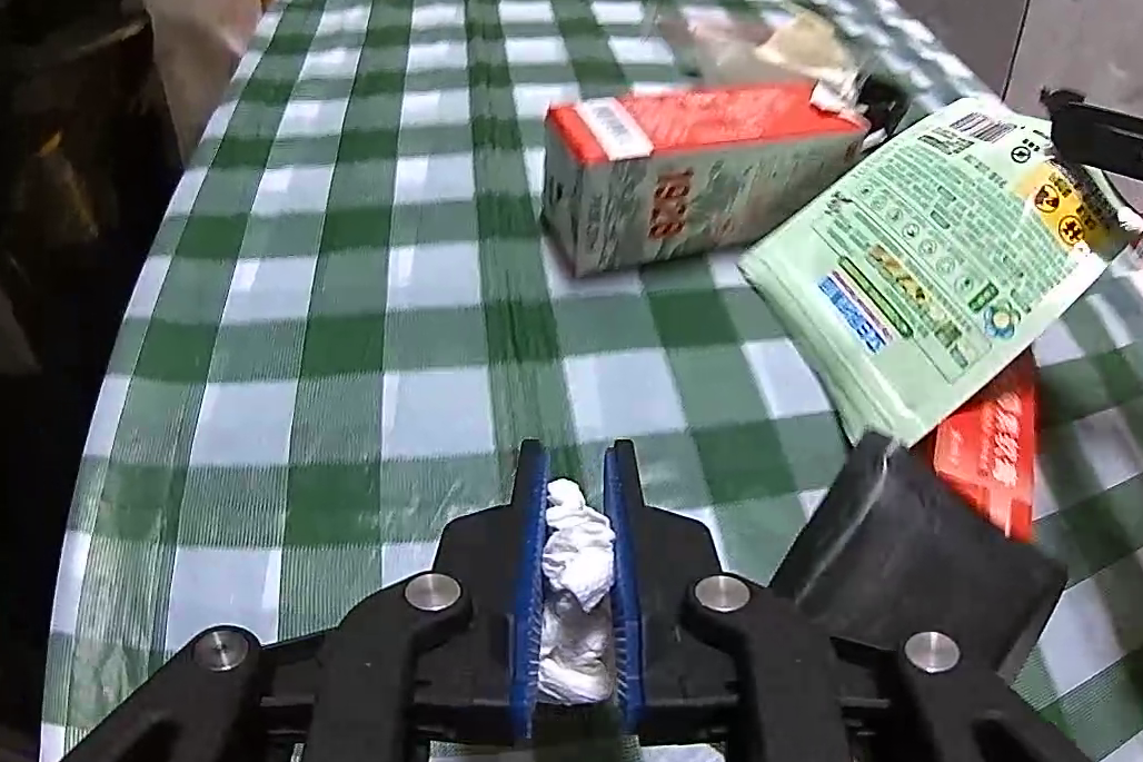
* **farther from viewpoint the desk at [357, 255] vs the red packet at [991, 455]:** desk
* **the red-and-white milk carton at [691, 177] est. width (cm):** 6
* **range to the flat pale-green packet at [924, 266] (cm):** 20
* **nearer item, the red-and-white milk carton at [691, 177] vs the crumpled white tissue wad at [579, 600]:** crumpled white tissue wad
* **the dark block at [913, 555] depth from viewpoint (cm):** 14
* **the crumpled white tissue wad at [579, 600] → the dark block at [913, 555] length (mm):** 90
